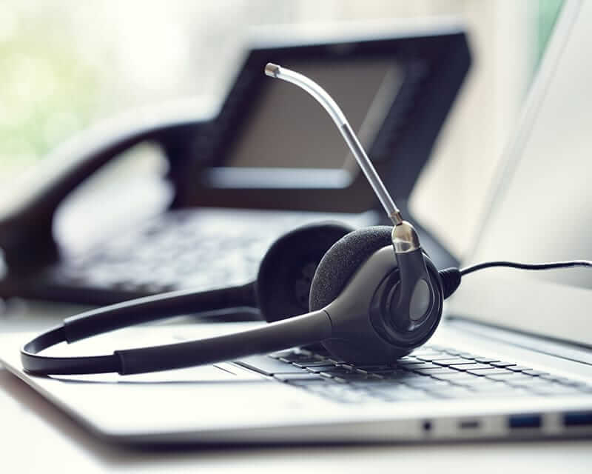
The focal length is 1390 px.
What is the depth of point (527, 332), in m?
0.698
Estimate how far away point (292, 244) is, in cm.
64.7
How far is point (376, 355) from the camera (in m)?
0.570
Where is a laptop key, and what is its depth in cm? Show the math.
Pixel: (268, 365)
Opposite edges: (235, 361), (305, 371)
Size in the image = sqrt((305 - 235)^2 + (371 - 361)^2) = 71 px
True size ≈ 3.0 cm
Distance = focal length * true size / size in the image = 1390 * 3.0 / 71 = 58.7 cm
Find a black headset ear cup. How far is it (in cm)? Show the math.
Pixel: (294, 269)
Opposite edges: (263, 315), (326, 222)
Size in the image = sqrt((326 - 263)^2 + (315 - 222)^2) = 112 px
True size ≈ 5.3 cm
Distance = focal length * true size / size in the image = 1390 * 5.3 / 112 = 65.8 cm
